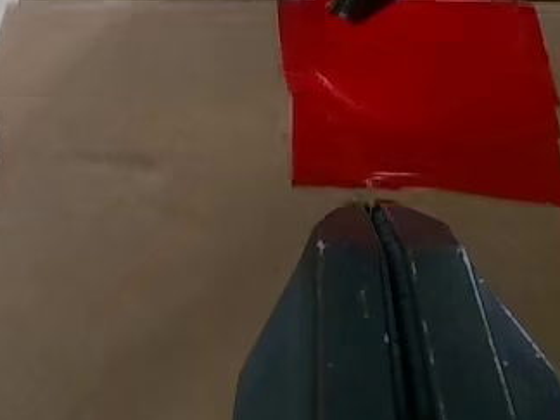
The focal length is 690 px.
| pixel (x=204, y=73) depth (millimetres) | 117 |
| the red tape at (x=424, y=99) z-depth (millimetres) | 111 |
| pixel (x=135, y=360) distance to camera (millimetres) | 96 |
